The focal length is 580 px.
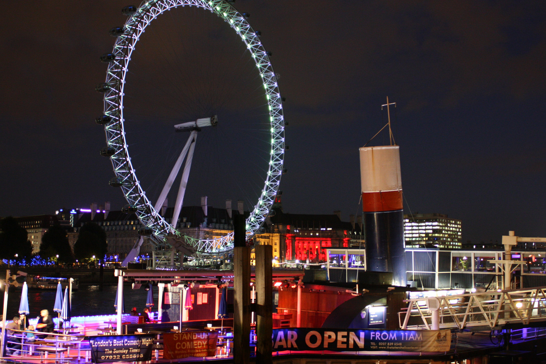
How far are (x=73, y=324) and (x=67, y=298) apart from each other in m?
2.97

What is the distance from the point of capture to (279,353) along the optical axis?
47.9 feet

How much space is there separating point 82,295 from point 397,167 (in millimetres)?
56705

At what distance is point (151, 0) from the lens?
41.1 metres

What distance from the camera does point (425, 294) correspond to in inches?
758

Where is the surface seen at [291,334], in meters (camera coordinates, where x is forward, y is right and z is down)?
(14.62, 0.47, 3.87)

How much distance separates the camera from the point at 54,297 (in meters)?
67.2

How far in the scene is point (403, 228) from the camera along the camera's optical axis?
21.1 meters

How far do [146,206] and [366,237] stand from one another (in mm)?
32354

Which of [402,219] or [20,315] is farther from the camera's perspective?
[402,219]

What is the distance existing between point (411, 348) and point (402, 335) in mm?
395

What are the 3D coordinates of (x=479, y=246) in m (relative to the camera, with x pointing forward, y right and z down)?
(41.93, 15.01, 4.71)

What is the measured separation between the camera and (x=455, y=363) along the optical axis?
1516 cm

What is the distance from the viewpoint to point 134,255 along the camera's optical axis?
76.9 m

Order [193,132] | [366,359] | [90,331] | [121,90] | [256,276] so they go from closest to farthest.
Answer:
[256,276] → [366,359] → [90,331] → [121,90] → [193,132]

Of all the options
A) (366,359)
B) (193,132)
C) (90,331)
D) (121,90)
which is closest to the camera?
(366,359)

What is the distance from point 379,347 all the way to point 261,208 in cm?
4297

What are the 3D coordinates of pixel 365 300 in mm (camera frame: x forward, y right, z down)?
(17245, 2751, 3541)

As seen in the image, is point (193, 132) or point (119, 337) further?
point (193, 132)

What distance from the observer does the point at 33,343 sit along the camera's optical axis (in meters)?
14.5

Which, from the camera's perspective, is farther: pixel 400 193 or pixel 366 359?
pixel 400 193

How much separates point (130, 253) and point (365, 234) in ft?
199

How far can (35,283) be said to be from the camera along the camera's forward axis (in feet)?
237
